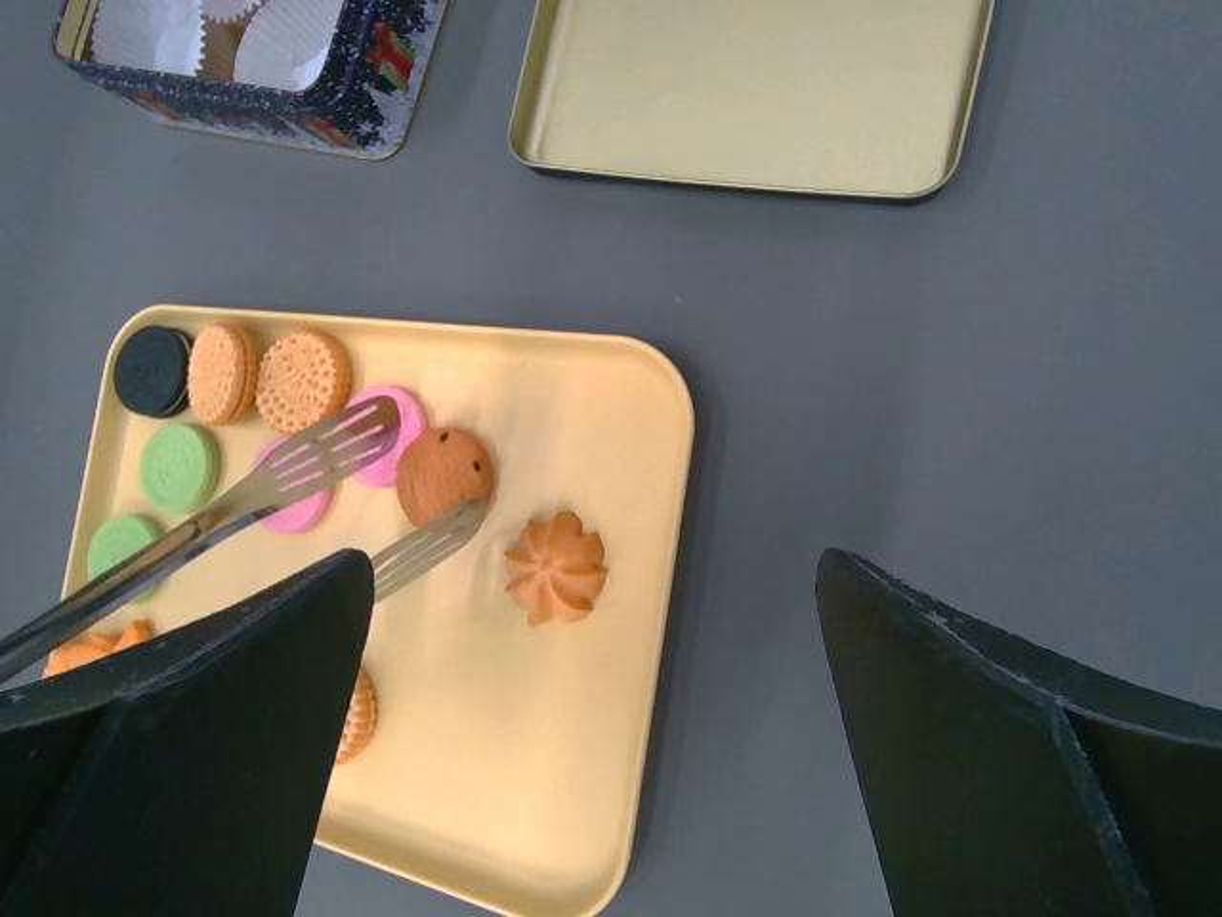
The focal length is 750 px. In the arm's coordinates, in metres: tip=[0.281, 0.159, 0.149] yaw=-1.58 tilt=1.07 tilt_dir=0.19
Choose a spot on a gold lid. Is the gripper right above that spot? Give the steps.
Gold lid: at (762, 85)
Going straight down, the gripper lands at: (721, 577)
Offset right in the image ≈ 0.022 m
Offset up in the image ≈ 0.189 m
Image right, in the arm's axes = (cos(yaw), sin(yaw)) = (cos(-1.58), sin(-1.58)) = (-0.009, -1.000)
Image up, in the arm's axes = (-sin(yaw), cos(yaw)) = (1.000, -0.009)
Move = offset right × image right + offset up × image up = 0.022 × (-0.009, -1.000) + 0.189 × (1.000, -0.009) = (0.189, -0.024) m
Goal = tip + move = (0.281, 0.159) + (0.189, -0.024) = (0.470, 0.135) m
Distance to move = √(0.189² + (-0.024)²) = 0.191 m
Lined up (within 0.02 m)? 0.191 ≥ 0.02, so no
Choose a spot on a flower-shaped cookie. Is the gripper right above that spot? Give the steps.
Flower-shaped cookie: at (558, 568)
Going straight down, the gripper lands at: (721, 577)
Offset right in the image ≈ -0.060 m
Offset up in the image ≈ 0.003 m
Image right, in the arm's axes = (cos(yaw), sin(yaw)) = (cos(-1.58), sin(-1.58)) = (-0.009, -1.000)
Image up, in the arm's axes = (-sin(yaw), cos(yaw)) = (1.000, -0.009)
Move = offset right × image right + offset up × image up = -0.060 × (-0.009, -1.000) + 0.003 × (1.000, -0.009) = (0.004, 0.060) m
Goal = tip + move = (0.281, 0.159) + (0.004, 0.060) = (0.285, 0.219) m
Distance to move = √(0.004² + 0.060²) = 0.060 m
Lined up (within 0.02 m)? 0.060 ≥ 0.02, so no
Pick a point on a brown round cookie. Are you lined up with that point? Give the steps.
Brown round cookie: at (443, 476)
Going straight down, the gripper lands at: (721, 577)
Offset right in the image ≈ -0.109 m
Offset up in the image ≈ 0.040 m
Image right, in the arm's axes = (cos(yaw), sin(yaw)) = (cos(-1.58), sin(-1.58)) = (-0.009, -1.000)
Image up, in the arm's axes = (-sin(yaw), cos(yaw)) = (1.000, -0.009)
Move = offset right × image right + offset up × image up = -0.109 × (-0.009, -1.000) + 0.040 × (1.000, -0.009) = (0.041, 0.109) m
Goal = tip + move = (0.281, 0.159) + (0.041, 0.109) = (0.322, 0.268) m
Distance to move = √(0.041² + 0.109²) = 0.116 m
Lined up (within 0.02 m)? 0.116 ≥ 0.02, so no
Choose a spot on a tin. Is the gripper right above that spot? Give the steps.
Tin: at (373, 107)
Going straight down, the gripper lands at: (721, 577)
Offset right in the image ≈ -0.143 m
Offset up in the image ≈ 0.201 m
Image right, in the arm's axes = (cos(yaw), sin(yaw)) = (cos(-1.58), sin(-1.58)) = (-0.009, -1.000)
Image up, in the arm's axes = (-sin(yaw), cos(yaw)) = (1.000, -0.009)
Move = offset right × image right + offset up × image up = -0.143 × (-0.009, -1.000) + 0.201 × (1.000, -0.009) = (0.202, 0.141) m
Goal = tip + move = (0.281, 0.159) + (0.202, 0.141) = (0.483, 0.300) m
Distance to move = √(0.202² + 0.141²) = 0.246 m
Lined up (within 0.02 m)? 0.246 ≥ 0.02, so no
